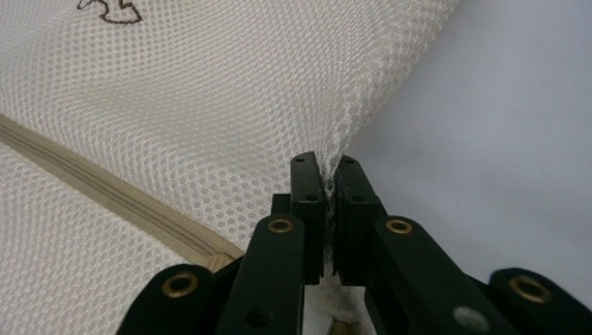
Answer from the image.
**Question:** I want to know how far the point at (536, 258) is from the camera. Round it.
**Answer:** 5 inches.

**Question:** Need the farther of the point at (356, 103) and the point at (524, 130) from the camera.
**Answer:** The point at (524, 130).

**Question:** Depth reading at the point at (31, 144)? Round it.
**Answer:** 7 inches.

